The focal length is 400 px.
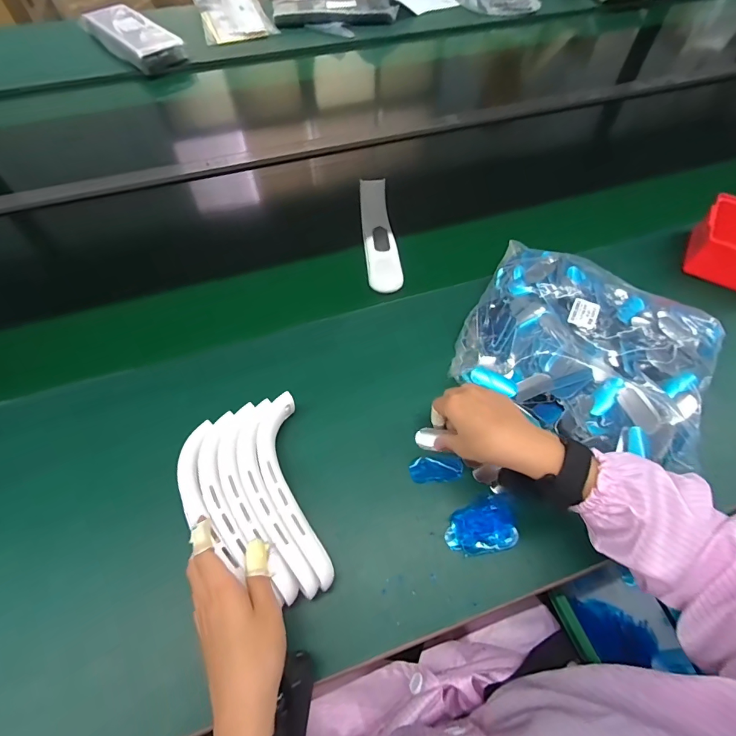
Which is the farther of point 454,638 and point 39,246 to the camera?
point 39,246

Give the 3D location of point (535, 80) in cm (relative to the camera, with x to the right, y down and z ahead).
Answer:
(67.9, -116.6, 162.9)

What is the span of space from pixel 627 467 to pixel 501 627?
286mm

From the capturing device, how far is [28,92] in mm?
930

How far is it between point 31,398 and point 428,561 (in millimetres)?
467

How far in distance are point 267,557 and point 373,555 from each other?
0.110 meters

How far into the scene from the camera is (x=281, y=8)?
104.6 cm

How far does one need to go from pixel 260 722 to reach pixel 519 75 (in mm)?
2113

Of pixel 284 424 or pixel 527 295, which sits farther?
pixel 527 295

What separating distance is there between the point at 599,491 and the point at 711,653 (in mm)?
128

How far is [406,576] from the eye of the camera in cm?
39.6

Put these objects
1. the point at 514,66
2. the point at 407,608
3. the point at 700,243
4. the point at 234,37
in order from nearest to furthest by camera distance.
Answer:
the point at 407,608, the point at 700,243, the point at 234,37, the point at 514,66

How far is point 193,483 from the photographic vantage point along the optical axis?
0.392 metres

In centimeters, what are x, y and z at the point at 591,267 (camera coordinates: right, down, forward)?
(30.7, -13.8, 55.3)

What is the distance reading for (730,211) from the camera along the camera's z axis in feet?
1.918

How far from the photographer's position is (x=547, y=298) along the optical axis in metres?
0.522

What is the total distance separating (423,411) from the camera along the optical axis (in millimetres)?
478

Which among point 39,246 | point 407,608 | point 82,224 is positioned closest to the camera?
point 407,608

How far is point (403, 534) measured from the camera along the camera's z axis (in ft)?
1.370

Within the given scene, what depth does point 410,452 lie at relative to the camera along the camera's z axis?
0.460 m

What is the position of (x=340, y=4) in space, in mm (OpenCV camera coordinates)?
(-71, -933, 1033)

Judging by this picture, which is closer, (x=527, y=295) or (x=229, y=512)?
(x=229, y=512)

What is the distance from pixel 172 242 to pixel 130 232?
0.696 feet
